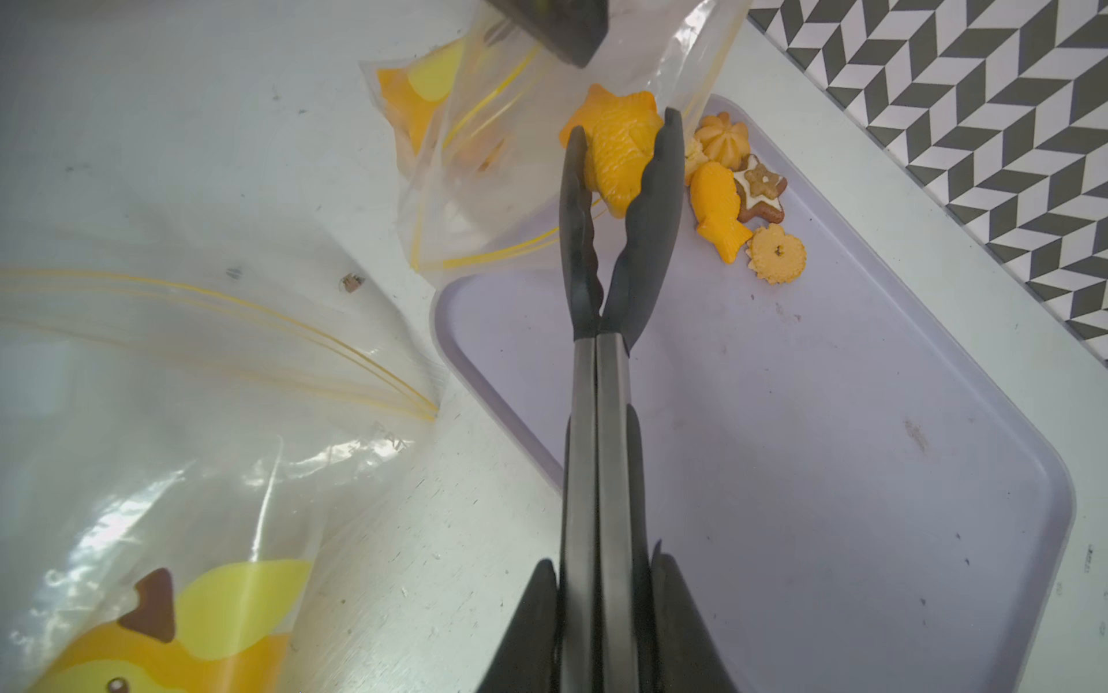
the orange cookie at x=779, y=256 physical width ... 42 mm
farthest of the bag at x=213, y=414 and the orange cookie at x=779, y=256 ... the orange cookie
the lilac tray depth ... 252 mm
